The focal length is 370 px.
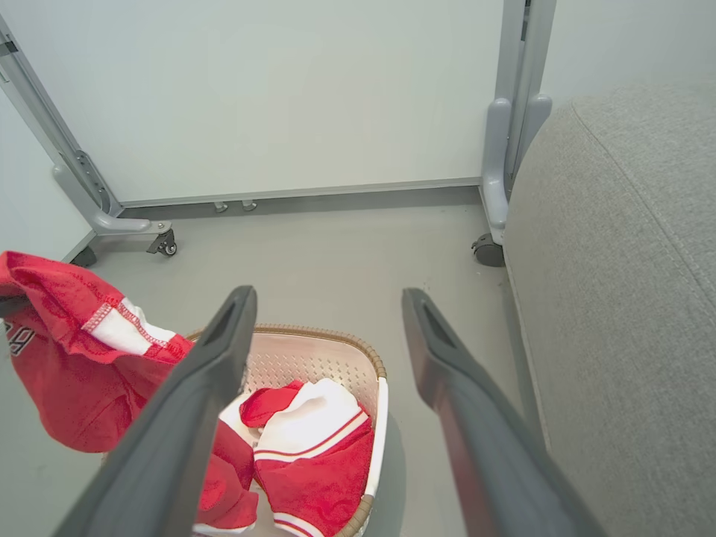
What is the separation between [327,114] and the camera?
29.25 inches

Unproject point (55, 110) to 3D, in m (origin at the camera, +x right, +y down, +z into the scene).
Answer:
(-0.714, -0.377, 0.771)

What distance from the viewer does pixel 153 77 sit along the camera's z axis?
0.714 meters

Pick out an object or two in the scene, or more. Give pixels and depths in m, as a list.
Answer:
- garment (68, 358): 0.193 m

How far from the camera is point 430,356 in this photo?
0.088m

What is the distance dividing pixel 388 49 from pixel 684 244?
56.8 centimetres

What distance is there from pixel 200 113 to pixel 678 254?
0.817 meters

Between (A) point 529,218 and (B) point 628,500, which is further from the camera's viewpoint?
(A) point 529,218

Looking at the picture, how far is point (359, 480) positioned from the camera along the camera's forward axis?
40.4cm

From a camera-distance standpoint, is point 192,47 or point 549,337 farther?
point 192,47

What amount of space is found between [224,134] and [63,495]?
722 mm

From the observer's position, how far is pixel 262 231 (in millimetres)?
899

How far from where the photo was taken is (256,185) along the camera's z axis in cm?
87.5

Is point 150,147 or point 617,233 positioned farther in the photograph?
point 150,147

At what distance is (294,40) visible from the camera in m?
0.655

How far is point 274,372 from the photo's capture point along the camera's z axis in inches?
20.43

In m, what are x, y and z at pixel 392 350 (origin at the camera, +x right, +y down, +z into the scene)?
(0.054, 0.135, 0.607)

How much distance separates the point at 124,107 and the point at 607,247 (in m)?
0.919
